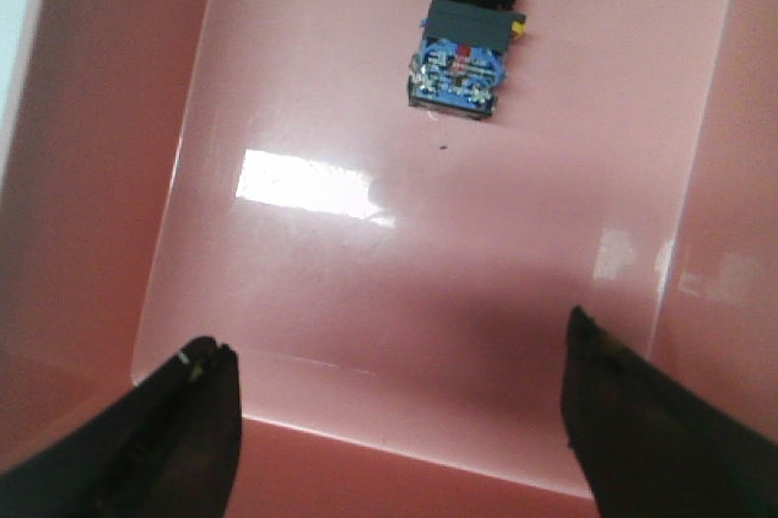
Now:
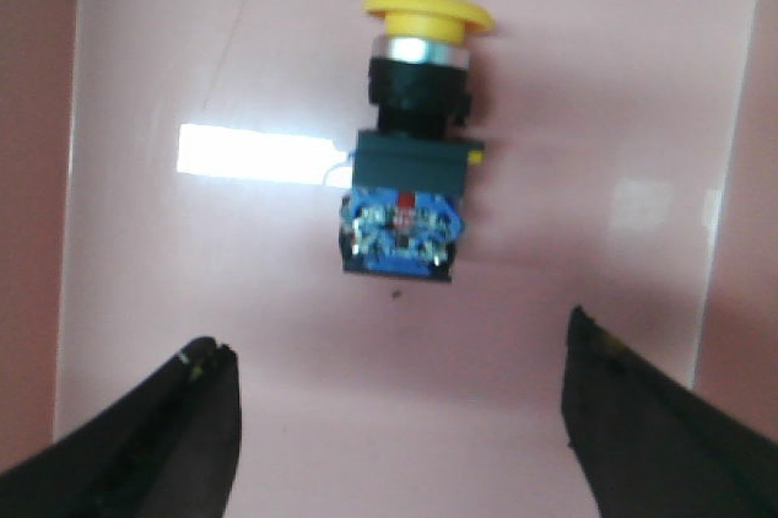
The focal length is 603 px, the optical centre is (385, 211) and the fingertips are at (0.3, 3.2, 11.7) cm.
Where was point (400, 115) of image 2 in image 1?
out of view
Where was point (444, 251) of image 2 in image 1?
[488, 92]
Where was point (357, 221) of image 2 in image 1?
[425, 66]
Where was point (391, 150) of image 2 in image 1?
[457, 12]
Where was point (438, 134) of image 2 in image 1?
[492, 8]
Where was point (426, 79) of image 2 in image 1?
out of view
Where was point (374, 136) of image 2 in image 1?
[445, 1]
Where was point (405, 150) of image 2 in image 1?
[467, 13]
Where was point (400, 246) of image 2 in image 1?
[455, 85]
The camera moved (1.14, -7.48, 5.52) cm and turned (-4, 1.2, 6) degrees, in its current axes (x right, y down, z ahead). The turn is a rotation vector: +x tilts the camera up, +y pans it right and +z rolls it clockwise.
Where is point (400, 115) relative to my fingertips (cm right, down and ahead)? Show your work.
Same point in image 1: out of view, so can't triangulate
Depth ≈ 16.4 cm
Right of the camera = (x - centre x) · depth / focal length = (400 - 385) · 16.4 / 603 = 0.4 cm
Down from the camera = (y - centre y) · depth / focal length = (115 - 211) · 16.4 / 603 = -2.6 cm
Offset = (right, down, depth) - fingertips = (0.4, -2.6, 16.4) - (0.3, 3.2, 11.7) = (0.1, -5.8, 4.7) cm
Would the fingertips close on that exact spot? no
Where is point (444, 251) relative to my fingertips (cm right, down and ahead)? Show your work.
Same point in image 1: (488, 92)
Lens distortion: small
Corrected for the turn = (488, 92) rotated by (4, -1.2, -6) degrees = (461, 38)
Parallax in y = 38 - 251 = -213 px
Pixels from centre = 38 - 211 = -173 px
Depth = (focal length · move down - pixels from centre · move ahead) / parallax = (603 · (-7.48) - (-173) · 5.52) / (-213) = (-4510.44 - (-954.96)) / (-213) = -3555.48 / (-213) = 16.7 cm
Right of the camera = (x - centre x) · depth / focal length = (444 - 385) · 16.7 / 603 = 1.6 cm
Down from the camera = (y - centre y) · depth / focal length = (251 - 211) · 16.7 / 603 = 1.1 cm
Offset = (right, down, depth) - fingertips = (1.6, 1.1, 16.7) - (0.3, 3.2, 11.7) = (1.3, -2.1, 5.0) cm
Would the fingertips close on that exact spot? no
